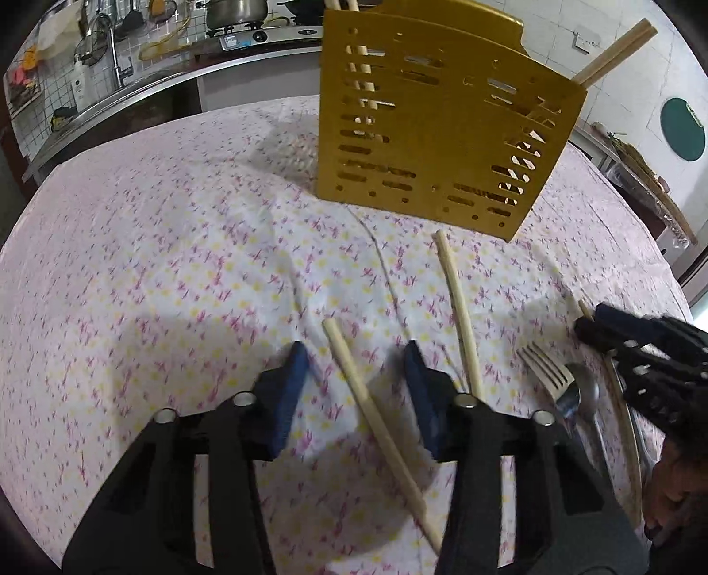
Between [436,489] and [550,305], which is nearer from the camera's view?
[436,489]

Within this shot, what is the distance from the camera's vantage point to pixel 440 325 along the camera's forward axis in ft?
0.452

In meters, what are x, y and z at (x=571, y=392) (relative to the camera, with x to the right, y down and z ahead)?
(0.121, 0.061, 0.106)

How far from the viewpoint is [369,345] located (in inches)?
5.03

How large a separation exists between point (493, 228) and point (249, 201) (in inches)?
7.01

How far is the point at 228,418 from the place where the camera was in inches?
2.67

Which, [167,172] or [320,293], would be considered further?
[167,172]

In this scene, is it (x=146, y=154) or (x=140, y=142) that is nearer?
(x=146, y=154)

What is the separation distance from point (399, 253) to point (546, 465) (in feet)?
0.444

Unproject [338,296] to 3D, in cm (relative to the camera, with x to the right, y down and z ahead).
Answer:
(-0.8, 0.8, 14.1)

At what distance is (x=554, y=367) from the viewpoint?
0.410ft

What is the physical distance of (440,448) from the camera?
6.6 centimetres

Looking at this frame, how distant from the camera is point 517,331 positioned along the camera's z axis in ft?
0.458

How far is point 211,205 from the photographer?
172mm

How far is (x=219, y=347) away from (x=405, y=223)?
0.449 ft

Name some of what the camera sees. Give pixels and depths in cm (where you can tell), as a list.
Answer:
- yellow slotted utensil holder [442,132]: 13.4 cm
- kitchen counter [132,88]
- spoon [583,394]
- metal fork [546,363]: 12.8 cm
- pale chopstick [377,416]: 10.7 cm

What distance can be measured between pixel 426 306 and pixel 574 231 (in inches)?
8.13

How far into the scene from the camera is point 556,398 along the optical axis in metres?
0.110
